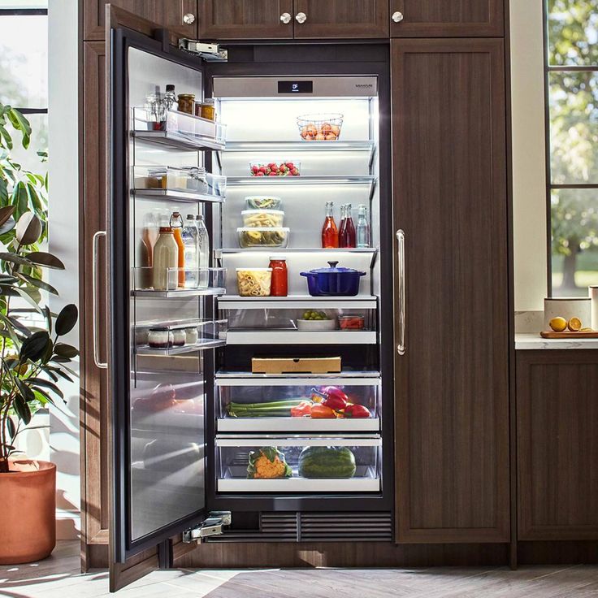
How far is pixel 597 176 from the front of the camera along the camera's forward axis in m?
3.80

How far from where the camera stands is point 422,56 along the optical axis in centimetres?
305

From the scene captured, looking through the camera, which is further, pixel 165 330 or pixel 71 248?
pixel 71 248

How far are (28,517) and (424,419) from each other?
1760 mm

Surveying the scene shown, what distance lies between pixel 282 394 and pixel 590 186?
1929 millimetres

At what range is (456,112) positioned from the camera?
10.0ft

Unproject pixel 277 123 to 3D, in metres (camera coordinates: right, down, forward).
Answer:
(-0.10, -0.82, 3.44)

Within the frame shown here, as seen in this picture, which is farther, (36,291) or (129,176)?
(36,291)

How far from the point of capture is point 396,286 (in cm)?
305

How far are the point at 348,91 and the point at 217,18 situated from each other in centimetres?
62

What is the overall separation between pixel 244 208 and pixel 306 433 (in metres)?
1.08

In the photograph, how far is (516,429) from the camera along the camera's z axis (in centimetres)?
307

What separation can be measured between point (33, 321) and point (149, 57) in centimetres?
166

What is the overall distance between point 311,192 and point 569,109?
143 centimetres

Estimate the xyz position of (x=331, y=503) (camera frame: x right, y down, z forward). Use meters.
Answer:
(0.14, 0.87, 3.12)

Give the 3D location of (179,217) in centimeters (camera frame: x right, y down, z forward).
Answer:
(-46, -32, 286)

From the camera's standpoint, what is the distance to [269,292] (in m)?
3.33

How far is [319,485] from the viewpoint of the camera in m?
3.15

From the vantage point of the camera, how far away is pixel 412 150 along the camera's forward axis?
10.0 ft

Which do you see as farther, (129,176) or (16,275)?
(16,275)

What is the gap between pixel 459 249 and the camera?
3.07m
